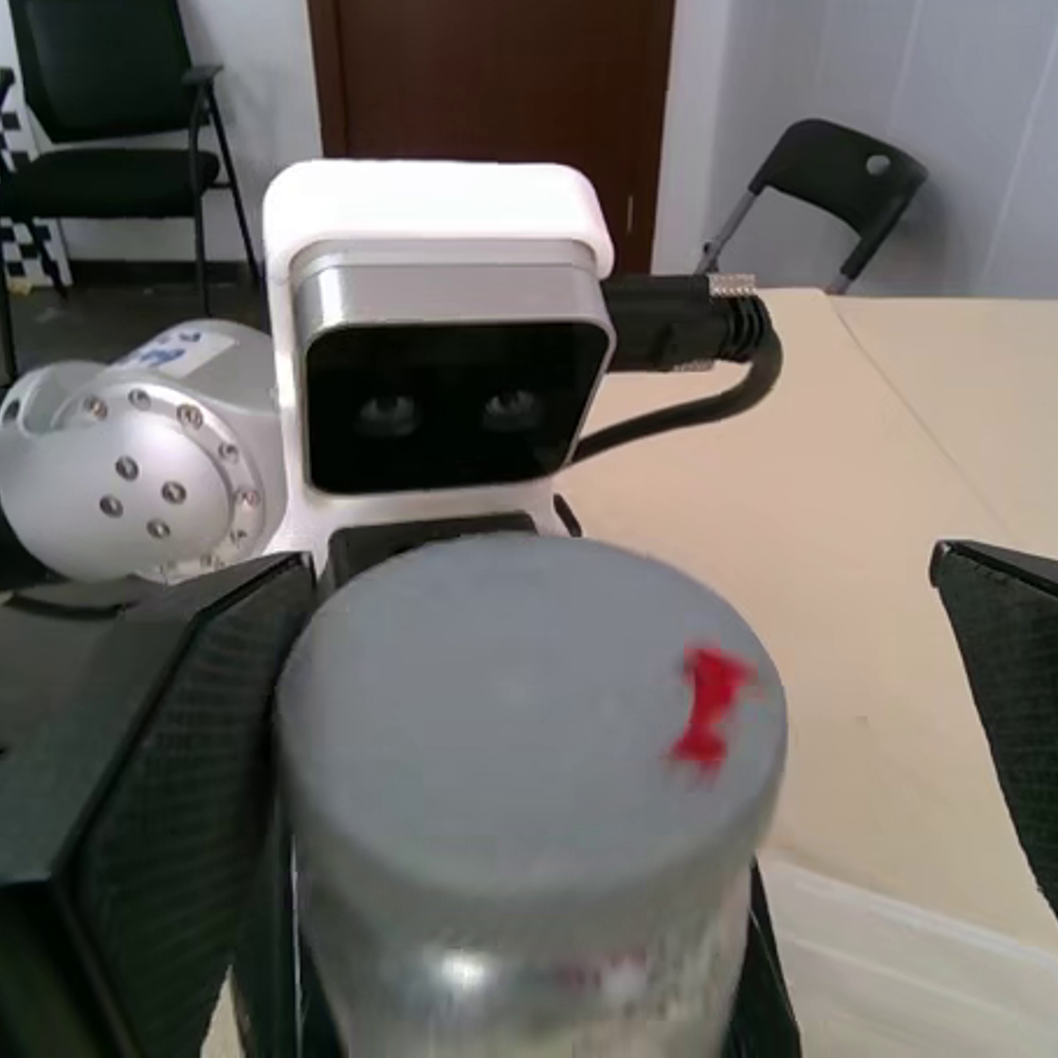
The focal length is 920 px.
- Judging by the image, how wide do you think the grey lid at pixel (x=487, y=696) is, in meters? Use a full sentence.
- The grey lid at pixel (x=487, y=696) is roughly 0.042m across.
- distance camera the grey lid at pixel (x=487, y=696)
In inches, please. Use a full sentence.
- The distance between the lens and the grey lid at pixel (x=487, y=696) is 3.1in.
